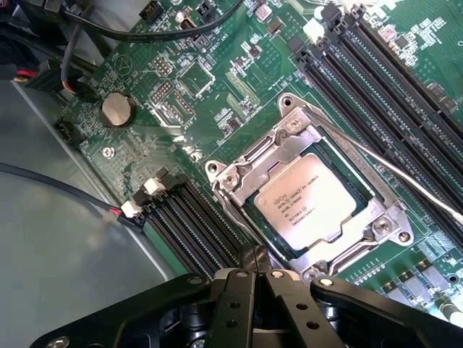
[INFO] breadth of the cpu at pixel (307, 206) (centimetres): 4
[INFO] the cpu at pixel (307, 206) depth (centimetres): 15
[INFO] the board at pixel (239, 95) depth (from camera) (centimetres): 16
